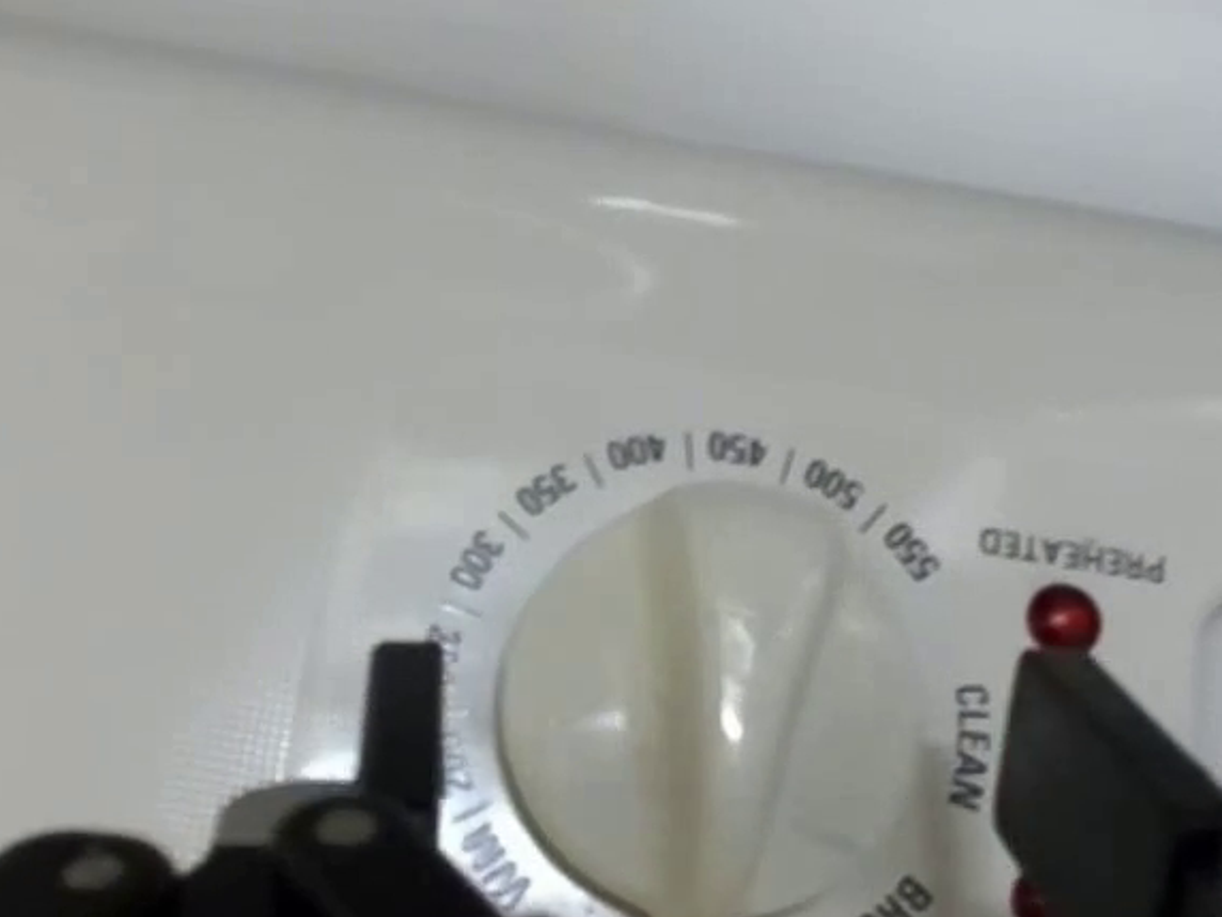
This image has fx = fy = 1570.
[INFO] the knob located at [710, 729]_width: 2 inches
[INFO] depth to the knob located at [710, 729]: 7 inches
